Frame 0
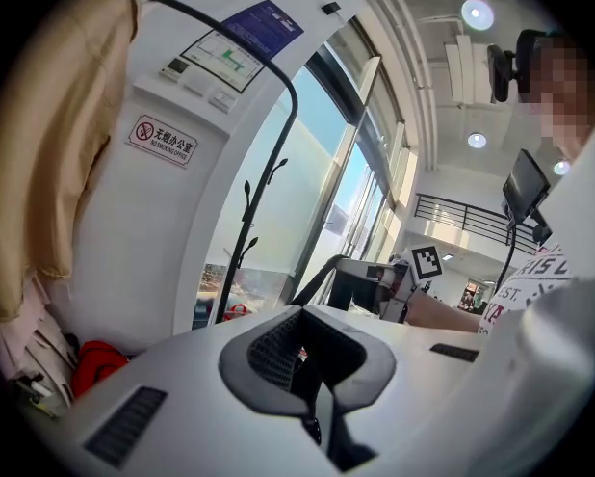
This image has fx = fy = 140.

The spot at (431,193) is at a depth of 3.48 m.
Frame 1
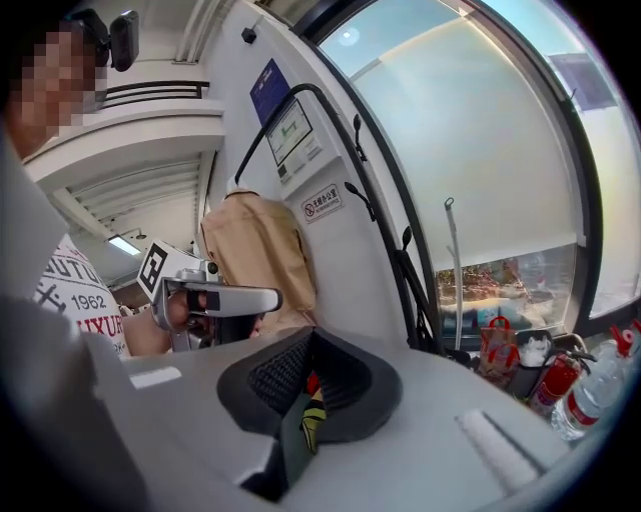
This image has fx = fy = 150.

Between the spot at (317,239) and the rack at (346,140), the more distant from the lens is the spot at (317,239).
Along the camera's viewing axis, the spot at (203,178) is 1.72 m out.
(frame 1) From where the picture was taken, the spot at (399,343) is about 0.64 m away.
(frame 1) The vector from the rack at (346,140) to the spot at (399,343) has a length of 0.86 m.
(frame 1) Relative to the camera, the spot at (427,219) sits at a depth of 0.67 m.
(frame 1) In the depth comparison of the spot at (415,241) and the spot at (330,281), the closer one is the spot at (415,241).
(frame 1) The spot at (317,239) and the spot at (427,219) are 0.59 m apart.
